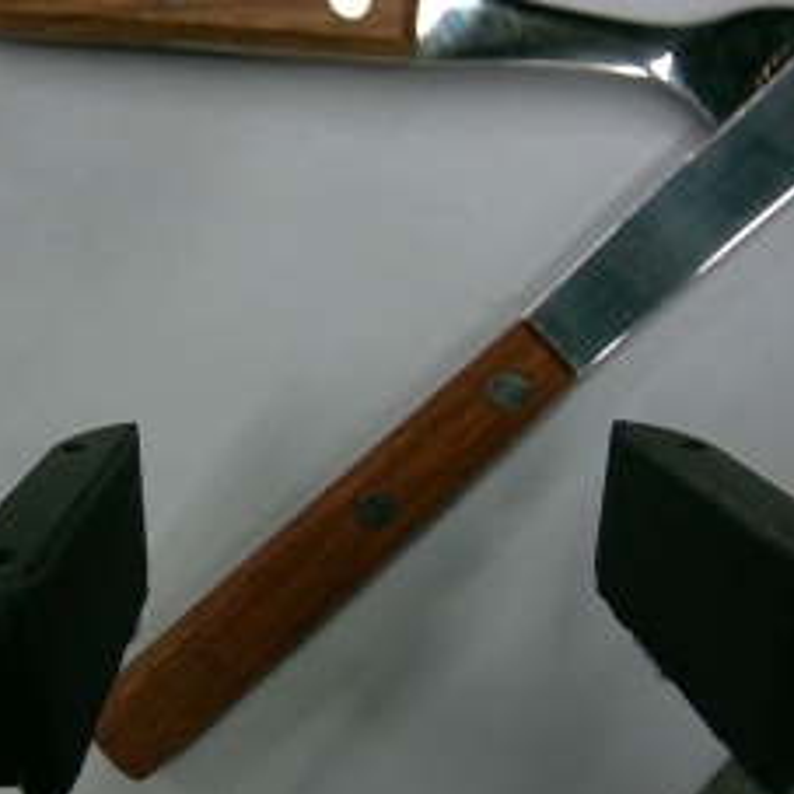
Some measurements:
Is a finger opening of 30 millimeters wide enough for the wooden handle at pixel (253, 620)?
yes
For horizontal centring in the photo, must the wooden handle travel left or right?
right
